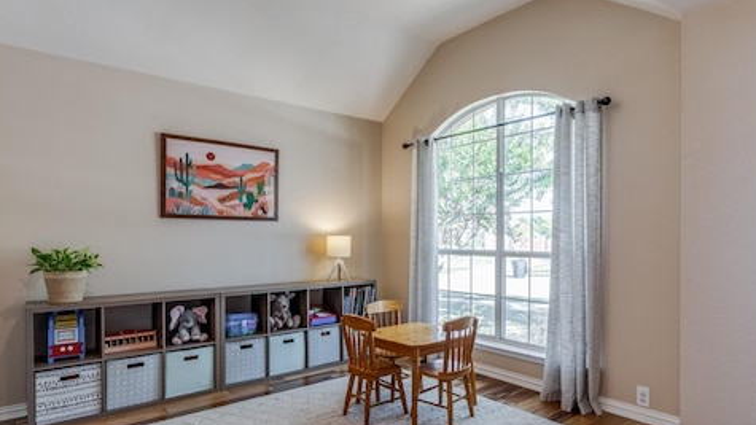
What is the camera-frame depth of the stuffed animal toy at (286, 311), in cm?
426.6
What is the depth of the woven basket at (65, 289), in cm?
319.3
